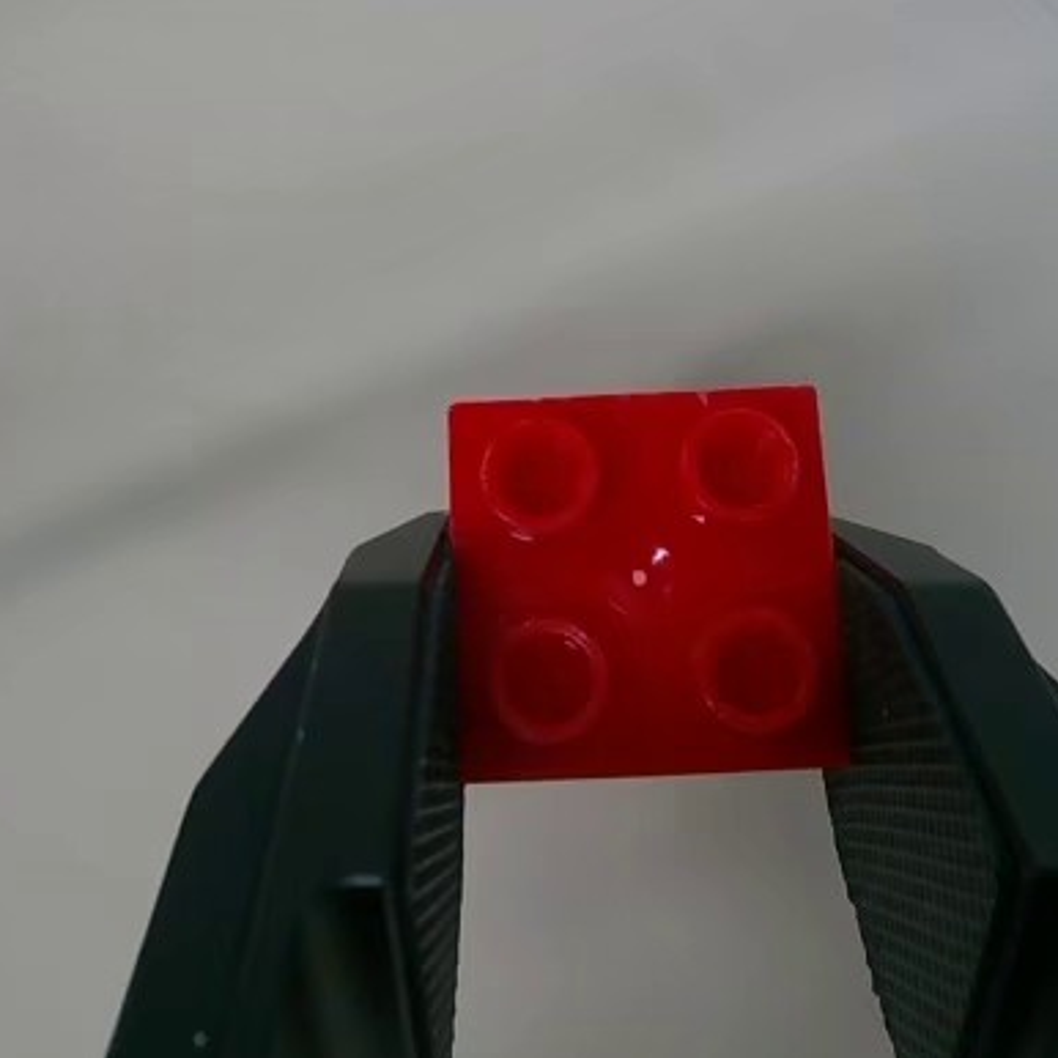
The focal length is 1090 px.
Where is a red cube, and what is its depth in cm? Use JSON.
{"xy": [648, 582], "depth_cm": 8.2}
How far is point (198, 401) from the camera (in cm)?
14.7
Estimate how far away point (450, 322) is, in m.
0.154
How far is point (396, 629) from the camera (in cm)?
7.1
